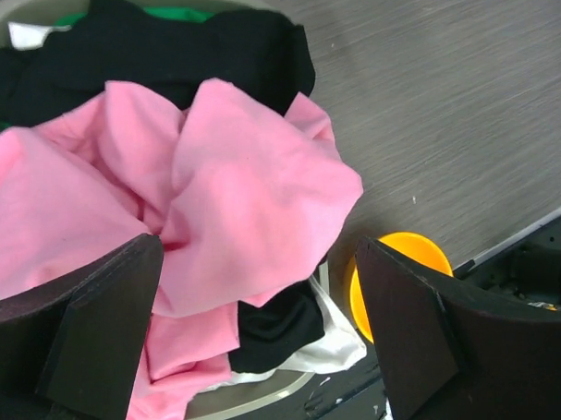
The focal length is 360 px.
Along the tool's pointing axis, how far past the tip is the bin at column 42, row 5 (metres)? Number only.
0.210

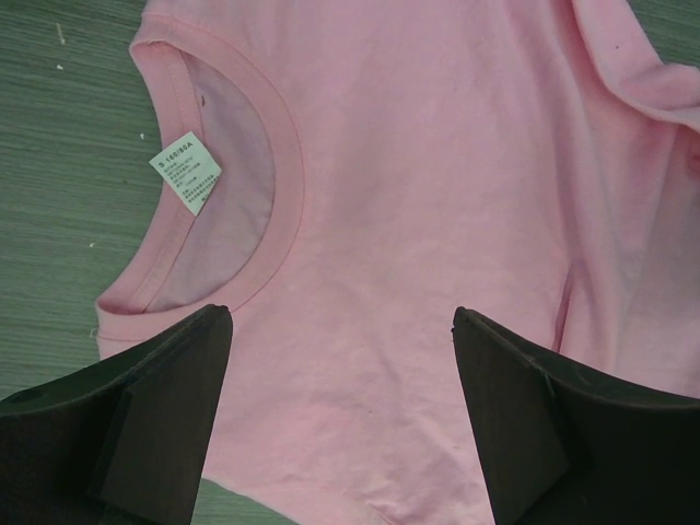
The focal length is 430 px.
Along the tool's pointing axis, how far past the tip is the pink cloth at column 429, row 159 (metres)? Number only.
0.148

